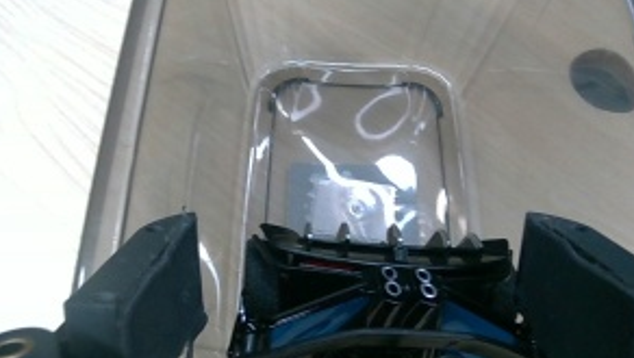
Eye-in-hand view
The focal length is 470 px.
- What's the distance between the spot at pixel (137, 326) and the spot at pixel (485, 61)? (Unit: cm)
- 29.6 centimeters
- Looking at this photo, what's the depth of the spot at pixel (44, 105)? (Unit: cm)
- 28.6 centimeters
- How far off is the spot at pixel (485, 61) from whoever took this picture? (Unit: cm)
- 31.1 centimeters
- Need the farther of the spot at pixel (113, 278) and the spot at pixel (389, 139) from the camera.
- the spot at pixel (389, 139)
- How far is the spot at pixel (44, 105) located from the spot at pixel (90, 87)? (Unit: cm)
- 2.8 centimeters
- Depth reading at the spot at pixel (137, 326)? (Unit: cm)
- 6.4 centimeters
